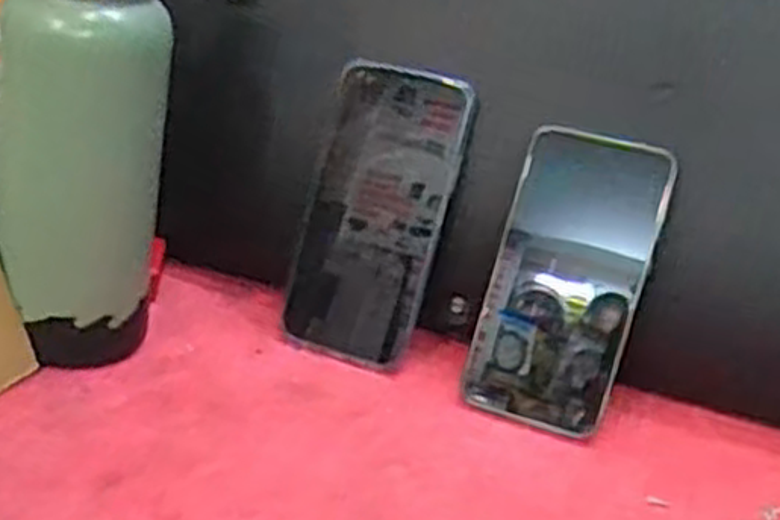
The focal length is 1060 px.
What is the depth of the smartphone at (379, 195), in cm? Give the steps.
Opposite edges: (415, 68), (338, 358)
Physical size across the line of sight ≈ 17.4 cm
Size in pixels = √((415 − 338)² + (358 − 68)²) = 300 px
Depth = focal length × physical size / size in pixels = 1060 × 17.4 / 300 = 61.5 cm
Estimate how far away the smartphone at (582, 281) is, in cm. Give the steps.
Opposite edges: (614, 137), (526, 424)
Physical size across the line of sight ≈ 16.3 cm
Size in pixels = √((614 − 526)² + (424 − 137)²) = 300 px
Depth = focal length × physical size / size in pixels = 1060 × 16.3 / 300 = 57.6 cm
